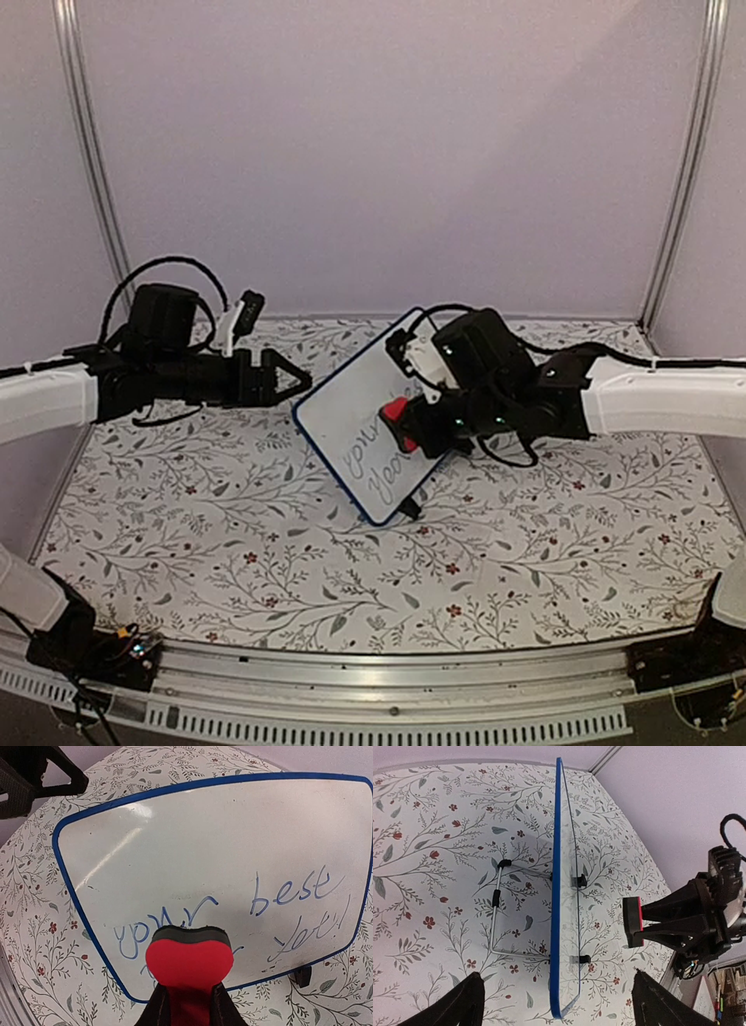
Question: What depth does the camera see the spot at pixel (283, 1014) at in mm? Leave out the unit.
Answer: 197

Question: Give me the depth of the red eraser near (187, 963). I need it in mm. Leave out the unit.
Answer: 80

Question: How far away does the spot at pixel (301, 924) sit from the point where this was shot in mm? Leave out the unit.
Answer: 172

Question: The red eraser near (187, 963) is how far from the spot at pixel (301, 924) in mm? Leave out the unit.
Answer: 145

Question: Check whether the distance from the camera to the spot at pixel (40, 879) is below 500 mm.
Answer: Yep

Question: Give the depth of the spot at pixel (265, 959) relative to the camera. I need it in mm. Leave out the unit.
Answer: 185

